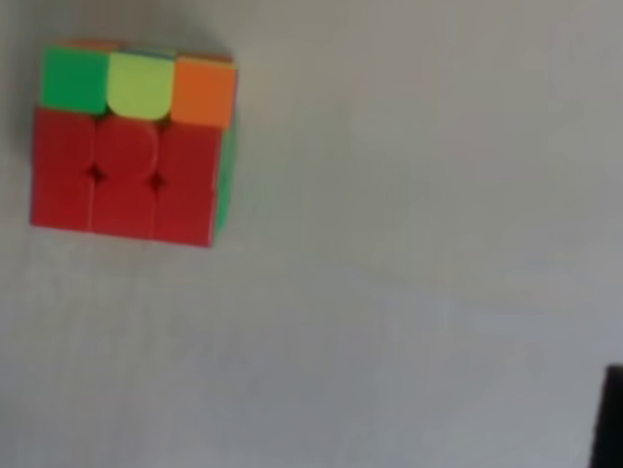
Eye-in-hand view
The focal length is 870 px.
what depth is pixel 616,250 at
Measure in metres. Approximately 0.329 metres.
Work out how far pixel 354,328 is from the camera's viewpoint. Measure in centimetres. Somewhere near 33.0 centimetres.
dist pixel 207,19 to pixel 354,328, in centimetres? About 12.6 centimetres, straight-line.
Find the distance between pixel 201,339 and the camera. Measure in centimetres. Depth: 32.8 centimetres.
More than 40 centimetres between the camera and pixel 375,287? No
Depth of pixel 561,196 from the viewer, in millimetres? 324 millimetres, roughly.
